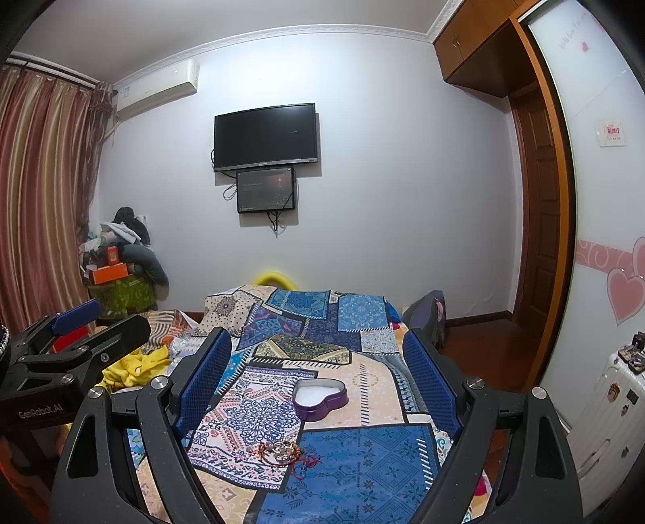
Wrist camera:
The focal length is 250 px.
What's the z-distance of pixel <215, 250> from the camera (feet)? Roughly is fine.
The depth is 6 feet.

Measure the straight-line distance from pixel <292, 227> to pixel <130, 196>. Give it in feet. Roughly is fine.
Looks like 5 feet.

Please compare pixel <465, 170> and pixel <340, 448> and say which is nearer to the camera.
Pixel <340, 448> is closest.

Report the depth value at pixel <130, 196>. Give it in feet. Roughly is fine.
The camera is 5 feet from pixel <130, 196>.

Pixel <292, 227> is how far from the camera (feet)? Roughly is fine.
Around 6 feet.

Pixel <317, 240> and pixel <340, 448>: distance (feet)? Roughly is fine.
roughly 5 feet

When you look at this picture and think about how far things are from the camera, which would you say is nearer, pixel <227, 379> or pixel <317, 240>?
That's pixel <227, 379>.

